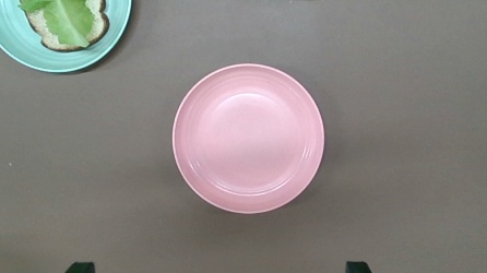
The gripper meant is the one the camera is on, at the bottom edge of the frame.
Input: Do we move right or left to line up with the pink plate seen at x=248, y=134?
Output: Right.
Input: What is the projected distance from the fingertips to the pink plate along the approach direction?
Output: 16 in.
